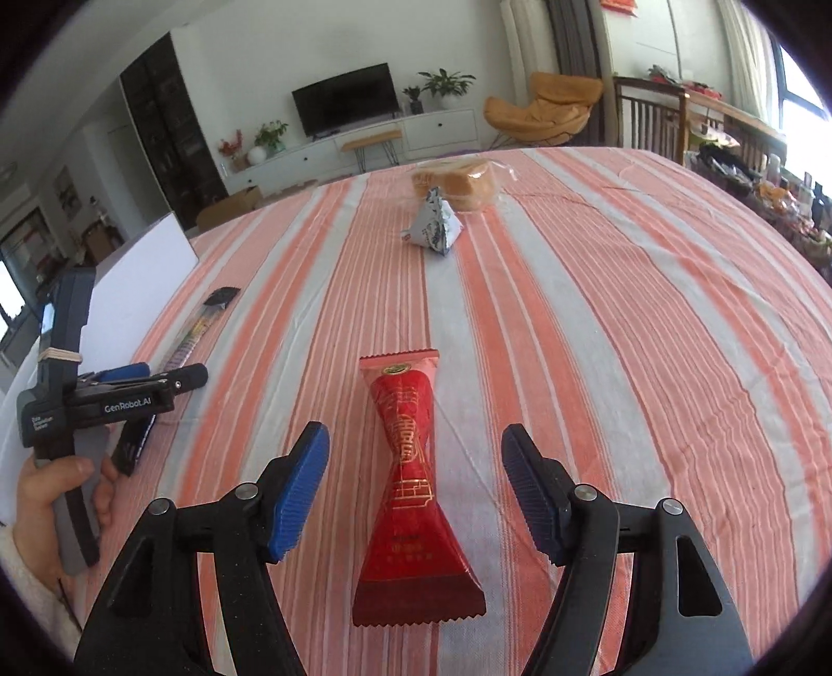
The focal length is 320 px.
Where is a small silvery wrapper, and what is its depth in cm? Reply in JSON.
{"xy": [437, 226], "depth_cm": 25.0}
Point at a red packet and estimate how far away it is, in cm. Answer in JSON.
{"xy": [417, 576], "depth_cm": 8.1}
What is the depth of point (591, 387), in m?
0.15
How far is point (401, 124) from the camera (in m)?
2.19
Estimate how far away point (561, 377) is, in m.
0.16
